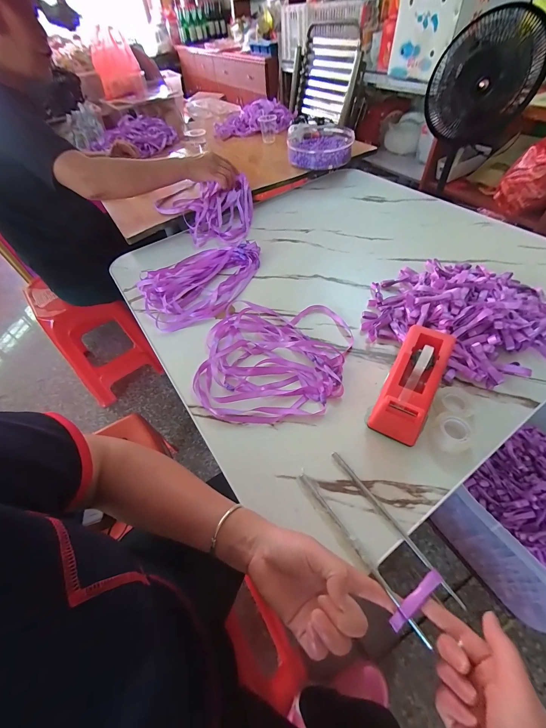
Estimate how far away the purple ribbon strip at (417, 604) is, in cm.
27.1
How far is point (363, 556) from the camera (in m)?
0.298
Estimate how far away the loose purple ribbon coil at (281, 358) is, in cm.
46.3
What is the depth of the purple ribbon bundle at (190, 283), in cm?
59.5
